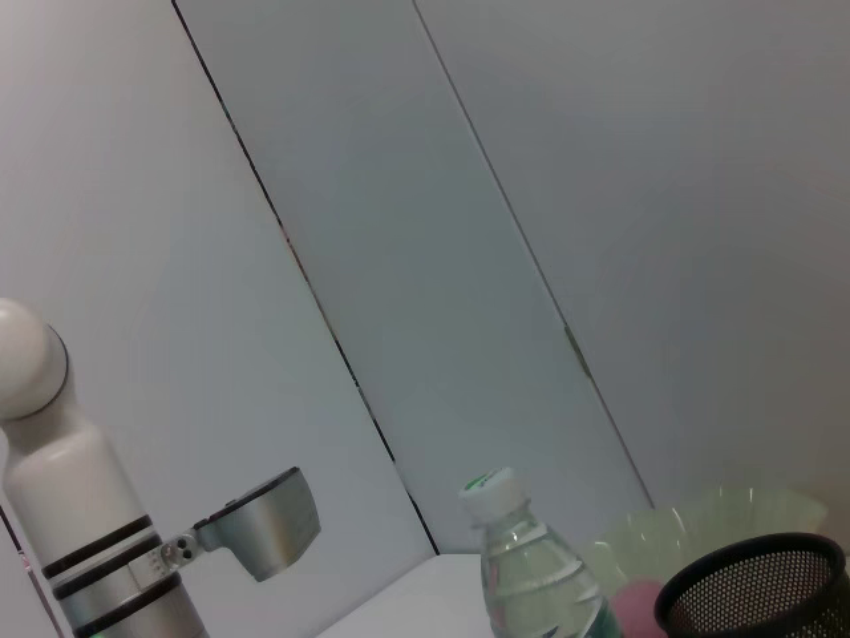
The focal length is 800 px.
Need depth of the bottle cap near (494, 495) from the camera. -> 396 millimetres.
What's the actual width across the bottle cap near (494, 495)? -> 29 millimetres.
